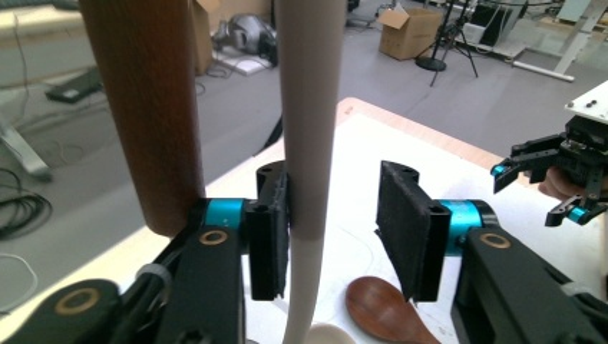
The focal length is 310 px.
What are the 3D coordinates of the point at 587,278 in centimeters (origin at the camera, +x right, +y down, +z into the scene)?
(41.7, 15.8, 45.7)

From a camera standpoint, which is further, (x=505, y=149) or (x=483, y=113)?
(x=483, y=113)

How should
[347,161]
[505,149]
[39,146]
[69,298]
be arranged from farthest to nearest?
[505,149] → [39,146] → [347,161] → [69,298]

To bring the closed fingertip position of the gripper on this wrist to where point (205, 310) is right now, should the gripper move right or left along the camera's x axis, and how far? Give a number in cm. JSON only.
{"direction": "left", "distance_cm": 2.6}

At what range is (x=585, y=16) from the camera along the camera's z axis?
9.052ft

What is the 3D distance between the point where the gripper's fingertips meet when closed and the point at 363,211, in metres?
0.415

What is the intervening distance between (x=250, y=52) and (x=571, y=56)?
9.620 feet

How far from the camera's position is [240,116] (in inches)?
73.91

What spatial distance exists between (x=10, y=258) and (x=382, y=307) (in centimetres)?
131.1

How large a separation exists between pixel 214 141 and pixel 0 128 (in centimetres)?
95.2

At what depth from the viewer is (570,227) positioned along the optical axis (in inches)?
20.98

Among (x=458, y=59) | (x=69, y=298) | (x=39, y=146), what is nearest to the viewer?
(x=69, y=298)

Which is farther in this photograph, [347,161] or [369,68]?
[369,68]

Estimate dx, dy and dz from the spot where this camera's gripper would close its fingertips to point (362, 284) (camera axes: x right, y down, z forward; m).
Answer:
(0.064, 0.137, 0.285)

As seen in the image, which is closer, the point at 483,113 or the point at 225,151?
the point at 225,151

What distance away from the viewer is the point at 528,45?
3.411 metres

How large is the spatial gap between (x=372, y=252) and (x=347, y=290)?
3.28 inches

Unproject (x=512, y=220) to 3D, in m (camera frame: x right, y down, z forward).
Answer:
(0.359, 0.083, 0.533)

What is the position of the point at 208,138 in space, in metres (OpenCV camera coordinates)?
(-0.517, -0.180, 1.682)

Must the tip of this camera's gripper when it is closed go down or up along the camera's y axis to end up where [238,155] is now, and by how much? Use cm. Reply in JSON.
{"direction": "up", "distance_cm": 9.0}

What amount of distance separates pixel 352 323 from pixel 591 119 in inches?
13.56

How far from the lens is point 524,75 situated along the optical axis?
112.96 inches

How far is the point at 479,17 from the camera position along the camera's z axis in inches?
123.86

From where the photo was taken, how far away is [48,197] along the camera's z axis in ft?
4.208

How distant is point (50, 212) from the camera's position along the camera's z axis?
1.222 meters

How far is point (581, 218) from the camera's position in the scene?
319 mm

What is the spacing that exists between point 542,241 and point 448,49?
3045mm
